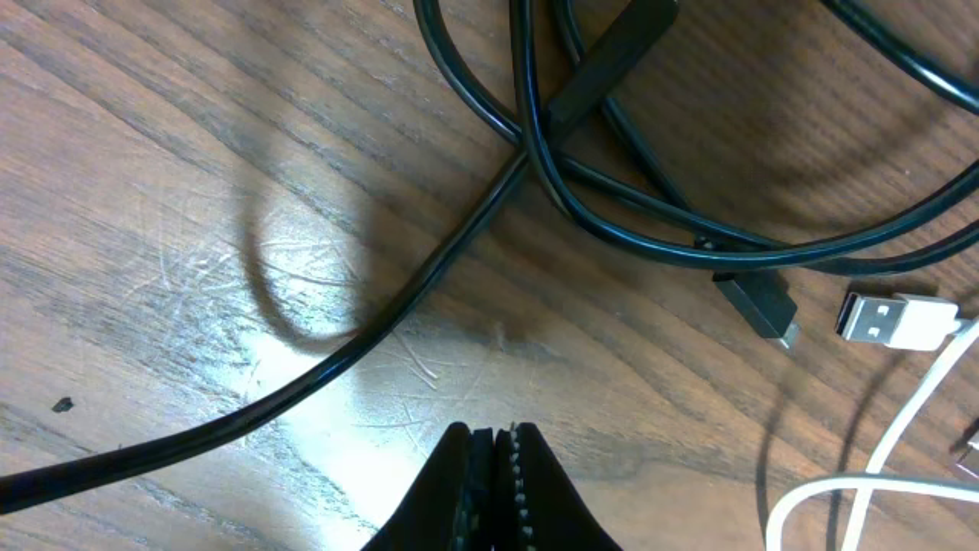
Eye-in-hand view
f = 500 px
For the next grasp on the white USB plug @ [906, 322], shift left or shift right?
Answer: right
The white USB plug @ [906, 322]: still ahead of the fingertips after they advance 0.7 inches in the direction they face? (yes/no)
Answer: yes
